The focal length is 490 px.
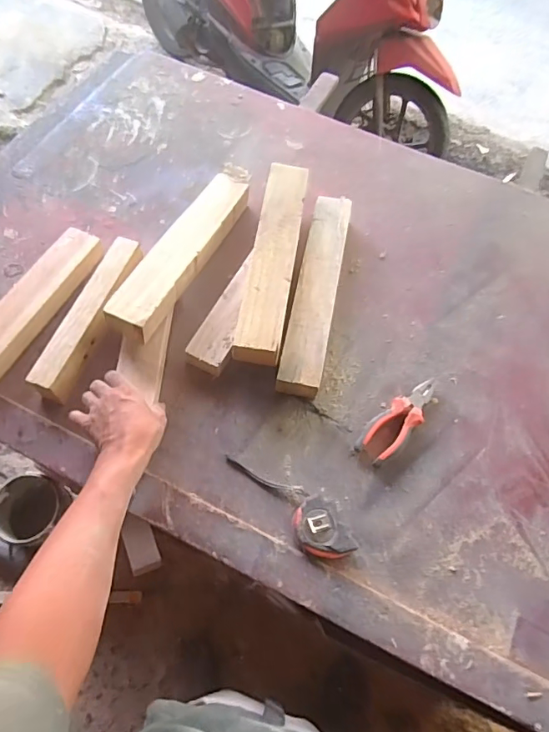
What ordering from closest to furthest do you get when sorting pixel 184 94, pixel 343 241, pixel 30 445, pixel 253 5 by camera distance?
pixel 30 445 < pixel 343 241 < pixel 184 94 < pixel 253 5

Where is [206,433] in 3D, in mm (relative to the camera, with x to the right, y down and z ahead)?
(-97, 96, 698)

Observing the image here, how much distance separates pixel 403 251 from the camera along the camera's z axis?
863mm

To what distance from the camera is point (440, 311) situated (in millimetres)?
826

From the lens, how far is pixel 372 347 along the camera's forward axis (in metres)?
0.778

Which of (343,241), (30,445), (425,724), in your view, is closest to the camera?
(30,445)

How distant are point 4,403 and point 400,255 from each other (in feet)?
2.188

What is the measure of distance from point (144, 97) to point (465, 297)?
77.0cm

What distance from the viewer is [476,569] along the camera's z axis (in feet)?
2.078

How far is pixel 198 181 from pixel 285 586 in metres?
0.716

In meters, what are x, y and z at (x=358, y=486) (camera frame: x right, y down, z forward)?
(0.116, 0.167, 0.678)

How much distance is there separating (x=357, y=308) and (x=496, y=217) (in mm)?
353

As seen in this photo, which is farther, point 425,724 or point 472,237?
point 425,724

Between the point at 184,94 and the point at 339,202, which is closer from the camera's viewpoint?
the point at 339,202

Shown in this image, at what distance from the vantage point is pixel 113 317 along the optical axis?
66.6cm

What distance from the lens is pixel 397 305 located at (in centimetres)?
82.1

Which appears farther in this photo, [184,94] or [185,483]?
[184,94]

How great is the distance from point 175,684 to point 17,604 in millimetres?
1106

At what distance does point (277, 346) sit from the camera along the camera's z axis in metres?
0.691

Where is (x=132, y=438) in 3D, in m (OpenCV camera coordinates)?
(-0.164, 0.084, 0.564)

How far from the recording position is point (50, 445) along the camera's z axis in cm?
65.7

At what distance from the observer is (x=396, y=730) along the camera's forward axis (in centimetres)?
129.6

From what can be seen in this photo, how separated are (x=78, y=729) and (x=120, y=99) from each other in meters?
1.494
